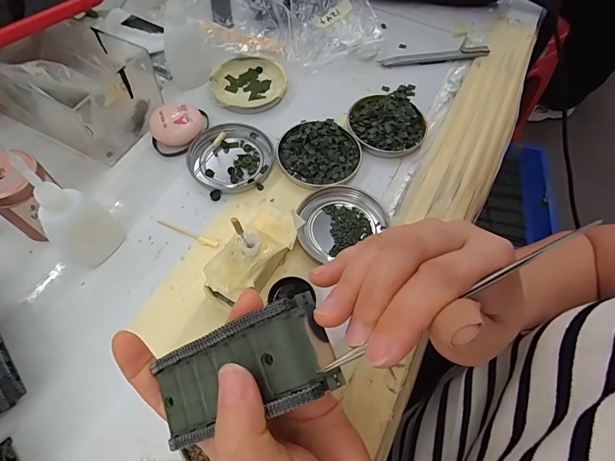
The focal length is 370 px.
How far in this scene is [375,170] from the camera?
0.35 meters

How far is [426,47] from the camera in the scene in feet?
1.47

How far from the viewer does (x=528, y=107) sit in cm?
122.1

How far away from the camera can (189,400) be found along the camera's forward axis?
180 millimetres

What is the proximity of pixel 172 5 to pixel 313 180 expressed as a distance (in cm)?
21.0

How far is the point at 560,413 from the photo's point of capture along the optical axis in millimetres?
213

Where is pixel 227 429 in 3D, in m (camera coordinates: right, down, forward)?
(-0.032, 0.078, 0.145)

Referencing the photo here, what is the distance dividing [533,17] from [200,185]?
0.49 metres

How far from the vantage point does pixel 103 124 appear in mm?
318

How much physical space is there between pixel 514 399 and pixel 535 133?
164.0 centimetres

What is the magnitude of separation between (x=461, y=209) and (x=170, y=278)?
260 millimetres

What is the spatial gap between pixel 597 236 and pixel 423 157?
173mm

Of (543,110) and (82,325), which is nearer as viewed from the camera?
(82,325)

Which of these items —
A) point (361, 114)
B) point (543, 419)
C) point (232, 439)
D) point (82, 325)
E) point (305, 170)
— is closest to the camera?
point (232, 439)

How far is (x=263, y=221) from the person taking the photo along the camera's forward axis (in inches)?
11.10

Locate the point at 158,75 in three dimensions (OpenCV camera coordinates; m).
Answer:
(-0.164, -0.170, 0.401)

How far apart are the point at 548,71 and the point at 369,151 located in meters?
1.03

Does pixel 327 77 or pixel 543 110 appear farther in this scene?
pixel 543 110

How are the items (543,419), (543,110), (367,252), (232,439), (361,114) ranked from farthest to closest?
1. (543,110)
2. (361,114)
3. (543,419)
4. (367,252)
5. (232,439)

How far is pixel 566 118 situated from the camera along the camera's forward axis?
1.51m

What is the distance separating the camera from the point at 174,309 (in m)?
0.28

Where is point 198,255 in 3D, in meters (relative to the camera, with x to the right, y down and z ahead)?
(-0.090, 0.021, 0.301)

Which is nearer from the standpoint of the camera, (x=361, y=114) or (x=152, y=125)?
(x=152, y=125)
